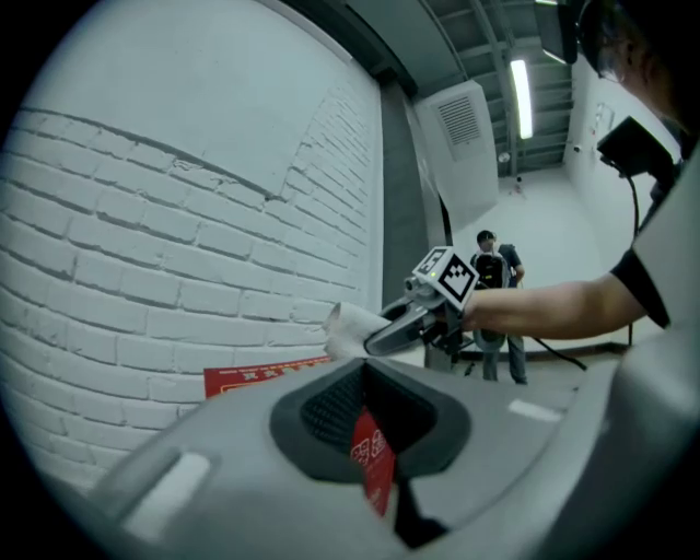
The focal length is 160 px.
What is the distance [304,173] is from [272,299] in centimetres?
40.2

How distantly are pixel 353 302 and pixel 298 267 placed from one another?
9.58 inches

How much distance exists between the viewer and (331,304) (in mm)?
507

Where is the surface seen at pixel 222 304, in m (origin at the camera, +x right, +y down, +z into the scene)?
(-0.273, 0.056, 0.285)

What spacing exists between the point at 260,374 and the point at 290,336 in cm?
15.6

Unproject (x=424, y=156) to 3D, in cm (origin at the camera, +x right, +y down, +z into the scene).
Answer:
(44.0, -76.2, 85.3)

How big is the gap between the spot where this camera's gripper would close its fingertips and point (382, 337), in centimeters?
10.8

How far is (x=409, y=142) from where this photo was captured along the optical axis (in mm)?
730

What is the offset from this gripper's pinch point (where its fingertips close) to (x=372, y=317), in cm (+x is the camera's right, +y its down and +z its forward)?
(1.7, 0.4, 12.0)

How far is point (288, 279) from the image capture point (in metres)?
0.407

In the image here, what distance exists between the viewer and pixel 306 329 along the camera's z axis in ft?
1.417

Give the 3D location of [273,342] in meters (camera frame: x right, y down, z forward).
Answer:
(-0.195, 0.157, 0.358)

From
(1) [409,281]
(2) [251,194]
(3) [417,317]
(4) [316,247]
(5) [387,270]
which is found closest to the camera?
(3) [417,317]

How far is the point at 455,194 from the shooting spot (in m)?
2.243

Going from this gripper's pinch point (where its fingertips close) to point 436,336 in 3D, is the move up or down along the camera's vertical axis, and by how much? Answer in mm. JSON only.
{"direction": "down", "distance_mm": 34}

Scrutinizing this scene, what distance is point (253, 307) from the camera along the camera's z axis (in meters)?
0.333

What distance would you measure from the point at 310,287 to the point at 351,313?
0.272 metres

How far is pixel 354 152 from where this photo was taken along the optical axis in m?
0.686

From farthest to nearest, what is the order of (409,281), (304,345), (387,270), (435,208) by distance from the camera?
(435,208)
(387,270)
(304,345)
(409,281)

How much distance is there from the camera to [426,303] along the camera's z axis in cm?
21.6

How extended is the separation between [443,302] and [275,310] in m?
0.358

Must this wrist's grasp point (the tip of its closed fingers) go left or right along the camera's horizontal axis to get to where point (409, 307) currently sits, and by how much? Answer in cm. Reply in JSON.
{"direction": "right", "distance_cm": 7.4}

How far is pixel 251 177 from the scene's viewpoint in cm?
33.8

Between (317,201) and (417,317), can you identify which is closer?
(417,317)

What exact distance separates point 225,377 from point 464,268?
1.290 feet
